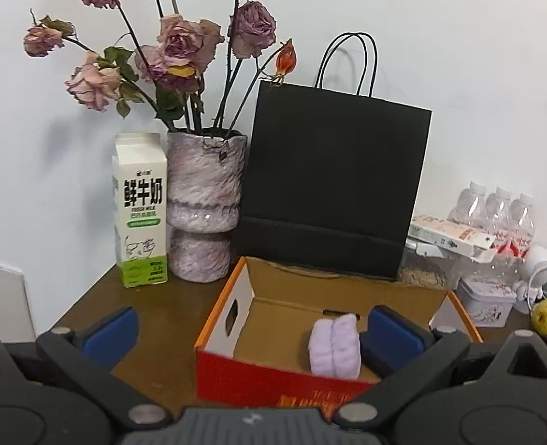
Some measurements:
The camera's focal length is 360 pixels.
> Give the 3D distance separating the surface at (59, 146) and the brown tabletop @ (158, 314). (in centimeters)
approx. 44 centimeters
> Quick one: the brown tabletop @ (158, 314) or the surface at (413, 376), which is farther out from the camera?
the brown tabletop @ (158, 314)
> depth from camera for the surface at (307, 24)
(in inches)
approx. 22 inches
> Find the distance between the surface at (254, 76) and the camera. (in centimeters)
approx. 58 centimeters
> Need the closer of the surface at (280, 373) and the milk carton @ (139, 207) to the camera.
the surface at (280, 373)
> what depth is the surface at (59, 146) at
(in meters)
approx. 0.65 meters
